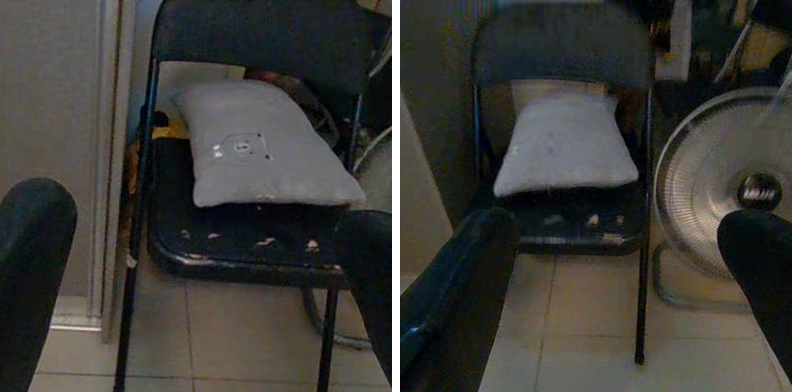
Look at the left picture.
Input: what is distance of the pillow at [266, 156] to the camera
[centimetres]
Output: 68.2 centimetres
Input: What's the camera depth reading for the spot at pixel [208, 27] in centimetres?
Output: 71.6 centimetres
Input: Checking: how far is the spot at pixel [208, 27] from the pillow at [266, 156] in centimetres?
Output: 24.8 centimetres
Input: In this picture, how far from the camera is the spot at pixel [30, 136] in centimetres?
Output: 62.2 centimetres
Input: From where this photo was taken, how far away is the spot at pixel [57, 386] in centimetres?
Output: 79.3 centimetres
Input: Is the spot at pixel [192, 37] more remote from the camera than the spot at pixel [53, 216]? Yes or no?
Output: yes
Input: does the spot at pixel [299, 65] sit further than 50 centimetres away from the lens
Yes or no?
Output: yes
